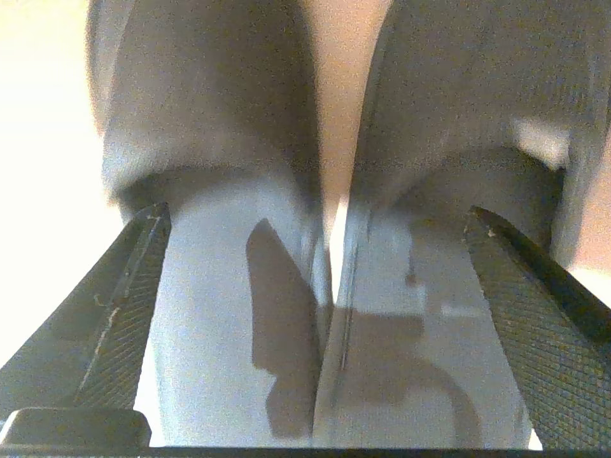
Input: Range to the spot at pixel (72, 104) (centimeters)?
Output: 20.1 centimeters
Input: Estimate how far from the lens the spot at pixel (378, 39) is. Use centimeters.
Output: 19.2 centimeters
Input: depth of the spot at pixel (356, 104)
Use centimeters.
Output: 19.5 centimeters
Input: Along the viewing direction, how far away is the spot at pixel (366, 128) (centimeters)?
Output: 19.1 centimeters
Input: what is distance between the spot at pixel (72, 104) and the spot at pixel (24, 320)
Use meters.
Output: 0.149 meters
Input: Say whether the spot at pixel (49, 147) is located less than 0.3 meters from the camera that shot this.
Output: yep
